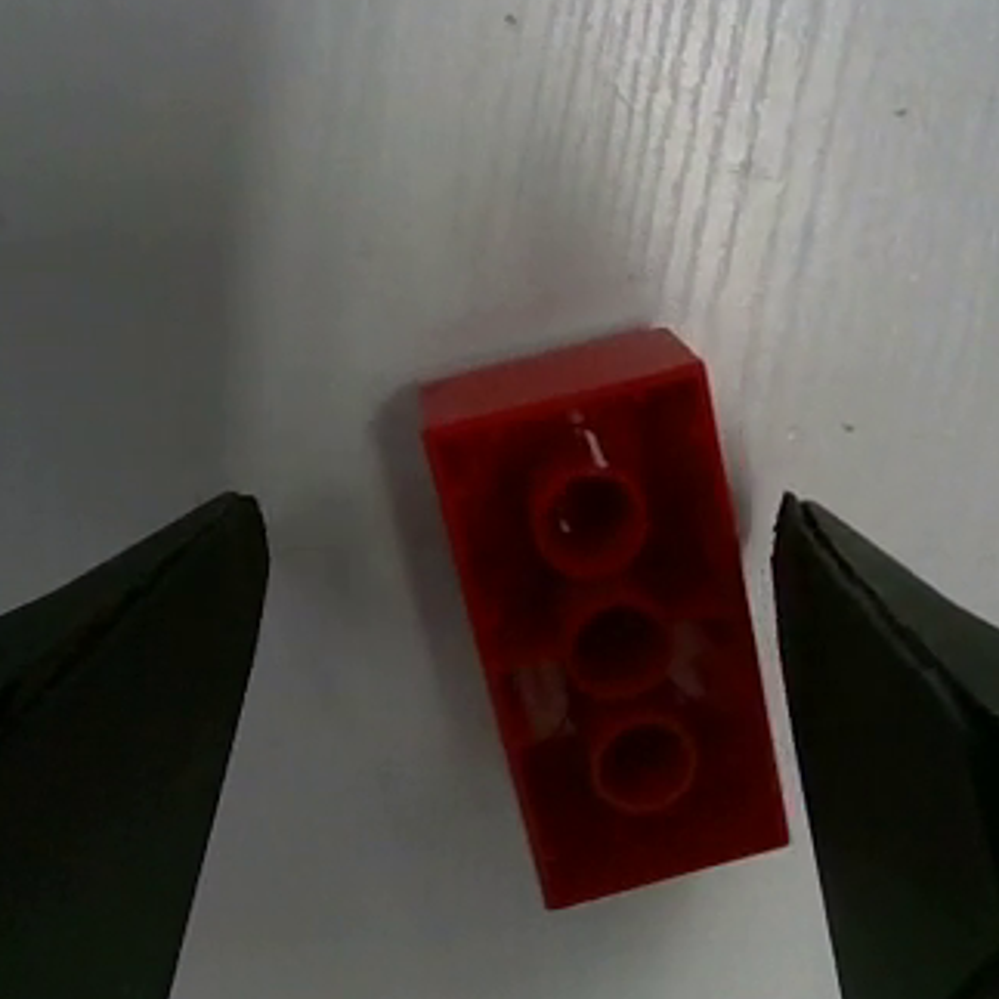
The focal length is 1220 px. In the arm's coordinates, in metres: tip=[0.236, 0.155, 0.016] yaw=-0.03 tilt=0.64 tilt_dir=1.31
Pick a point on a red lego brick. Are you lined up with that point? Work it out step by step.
Red lego brick: pixel (576, 462)
Where the gripper would land if lowered straight down: (515, 524)
Offset right in the image ≈ 0.005 m
Offset up in the image ≈ 0.013 m
Image right, in the arm's axes = (cos(yaw), sin(yaw)) = (cos(-0.03), sin(-0.03)) = (1.000, -0.030)
Image up, in the arm's axes = (-sin(yaw), cos(yaw)) = (0.030, 1.000)
Move = offset right · image right + offset up · image up = 0.005 · (1.000, -0.030) + 0.013 · (0.030, 1.000) = (0.005, 0.013) m
Goal = tip + move = (0.236, 0.155) + (0.005, 0.013) = (0.241, 0.168) m
Distance to move = √(0.005² + 0.013²) = 0.014 m
Lined up (within 0.02 m)? 0.014 < 0.02, so yes
